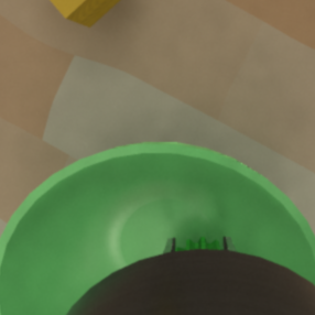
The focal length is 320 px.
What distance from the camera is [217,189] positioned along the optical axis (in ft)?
0.485

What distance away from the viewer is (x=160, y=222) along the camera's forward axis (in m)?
0.161

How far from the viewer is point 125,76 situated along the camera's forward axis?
14.7cm

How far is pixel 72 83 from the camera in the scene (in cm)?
15.1

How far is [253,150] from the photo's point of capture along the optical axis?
15.0 cm

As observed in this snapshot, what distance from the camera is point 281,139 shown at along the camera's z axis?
0.148 m

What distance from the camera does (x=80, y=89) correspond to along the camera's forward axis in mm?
151
